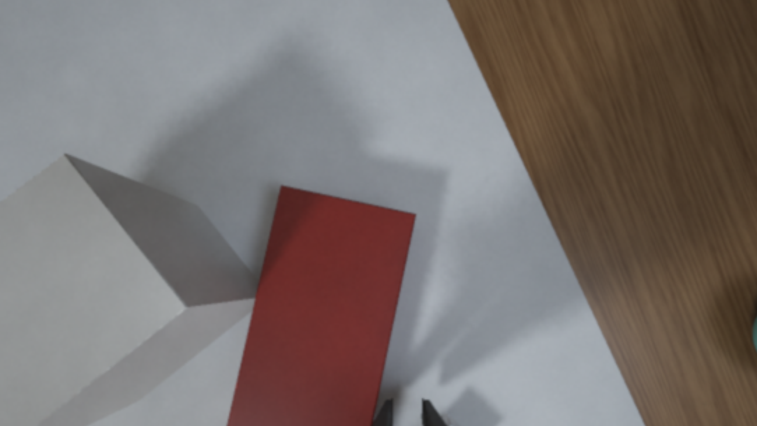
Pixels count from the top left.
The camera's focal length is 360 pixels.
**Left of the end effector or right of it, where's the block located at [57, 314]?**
left

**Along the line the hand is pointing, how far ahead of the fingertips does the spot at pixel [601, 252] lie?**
1.2 inches

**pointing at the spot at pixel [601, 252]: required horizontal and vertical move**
right by 3.6 inches, up by 2.4 inches

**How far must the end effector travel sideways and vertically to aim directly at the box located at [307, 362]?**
left by 1.5 inches, up by 1.0 inches

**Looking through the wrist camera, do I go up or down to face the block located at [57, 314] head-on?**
up

